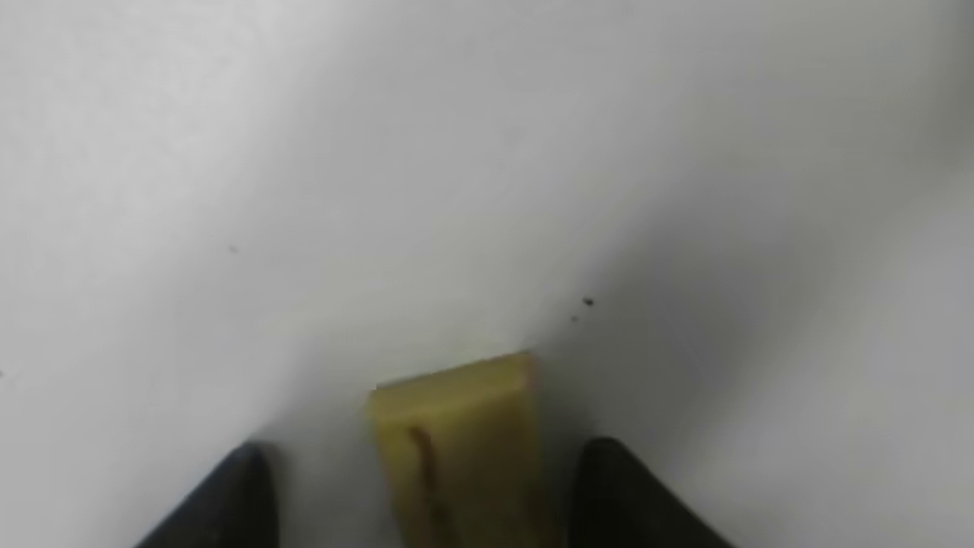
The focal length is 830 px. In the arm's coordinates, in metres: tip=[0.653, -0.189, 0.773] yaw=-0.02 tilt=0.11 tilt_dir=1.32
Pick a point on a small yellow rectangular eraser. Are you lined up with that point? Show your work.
Small yellow rectangular eraser: at (465, 487)
Where the gripper would land: (426, 506)
Offset right in the picture ≈ 0.005 m
Offset up in the picture ≈ 0.009 m
Picture right, in the arm's axes = (cos(yaw), sin(yaw)) = (cos(-0.02), sin(-0.02)) = (1.000, -0.020)
Picture up, in the arm's axes = (-sin(yaw), cos(yaw)) = (0.020, 1.000)
Move = offset right × picture right + offset up × picture up = 0.005 × (1.000, -0.020) + 0.009 × (0.020, 1.000) = (0.005, 0.009) m
Target = tip + move = (0.653, -0.189) + (0.005, 0.009) = (0.658, -0.180) m
Length of the move = √(0.005² + 0.009²) = 0.010 m
Lined up (within 0.02 m)? 0.010 < 0.02, so yes
